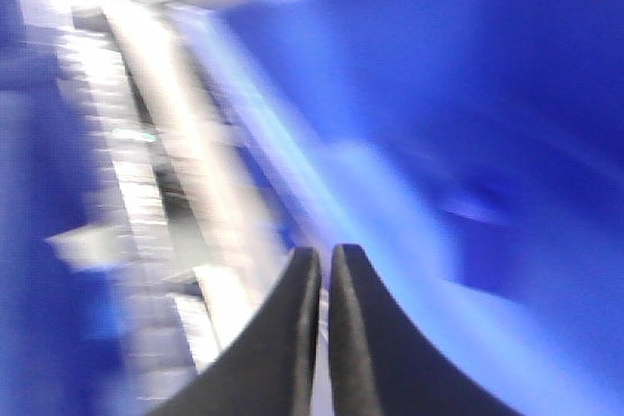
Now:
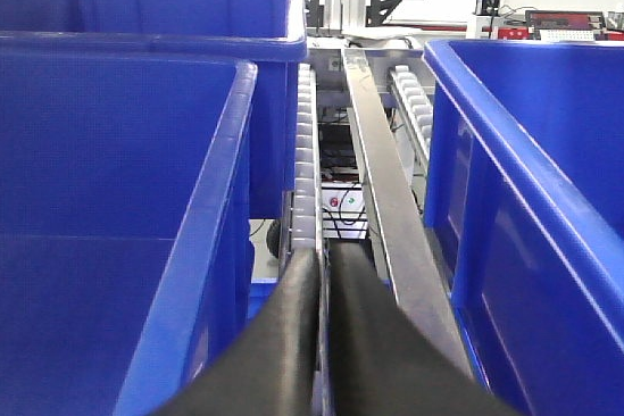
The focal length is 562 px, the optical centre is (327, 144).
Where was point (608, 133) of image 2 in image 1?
[382, 60]
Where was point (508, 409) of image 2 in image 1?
on the gripper
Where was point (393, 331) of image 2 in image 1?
on the gripper
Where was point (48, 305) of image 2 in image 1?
out of view
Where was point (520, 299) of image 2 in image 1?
hidden
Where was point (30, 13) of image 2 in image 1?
out of view
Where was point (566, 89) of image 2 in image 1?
[335, 31]
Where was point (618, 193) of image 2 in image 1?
[404, 109]
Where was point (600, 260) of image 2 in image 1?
hidden
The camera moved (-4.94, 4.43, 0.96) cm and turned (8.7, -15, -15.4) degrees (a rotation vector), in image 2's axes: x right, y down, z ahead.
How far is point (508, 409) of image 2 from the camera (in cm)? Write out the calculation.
Match in image 1: it moves with the camera, so can't triangulate
Depth by eye ≈ 6.6 cm
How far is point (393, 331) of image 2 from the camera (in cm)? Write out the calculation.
Match in image 1: it moves with the camera, so can't triangulate
Depth by eye ≈ 8.5 cm
